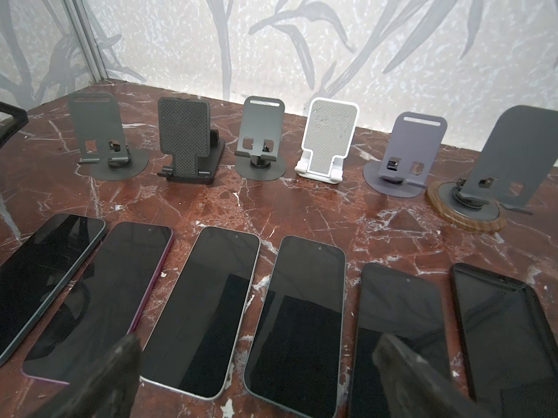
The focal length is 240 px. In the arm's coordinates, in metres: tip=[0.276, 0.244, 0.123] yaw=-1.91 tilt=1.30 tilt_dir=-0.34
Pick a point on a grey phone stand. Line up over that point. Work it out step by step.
Grey phone stand: pixel (117, 166)
Where the gripper would land: (254, 408)
Offset right in the picture ≈ -0.208 m
Offset up in the picture ≈ 0.277 m
Picture right, in the arm's axes = (cos(yaw), sin(yaw)) = (cos(-1.91), sin(-1.91)) = (-0.333, -0.943)
Picture up, in the arm's axes = (-sin(yaw), cos(yaw)) = (0.943, -0.333)
Move = offset right × picture right + offset up × picture up = -0.208 × (-0.333, -0.943) + 0.277 × (0.943, -0.333) = (0.330, 0.104) m
Target = tip + move = (0.276, 0.244) + (0.330, 0.104) = (0.606, 0.348) m
Distance to move = √(0.330² + 0.104²) = 0.346 m
Lined up already (within 0.02 m)? 0.346 ≥ 0.02, so no
